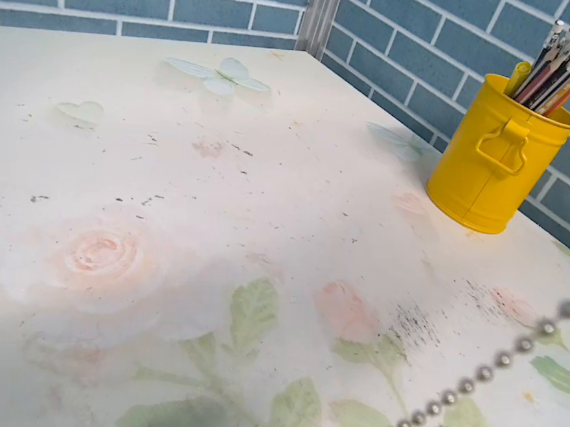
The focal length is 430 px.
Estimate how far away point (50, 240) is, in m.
0.241
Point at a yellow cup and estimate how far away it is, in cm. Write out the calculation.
Pixel: (506, 142)
Opposite edges: (463, 224), (527, 109)
Size in pixels = sqrt((527 - 463)^2 + (224 - 109)^2) = 132 px
True size: about 11.1 cm
Distance = focal length * true size / size in pixels = 430 * 11.1 / 132 = 36.2 cm
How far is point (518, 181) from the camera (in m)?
0.388
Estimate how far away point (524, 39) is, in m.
0.488
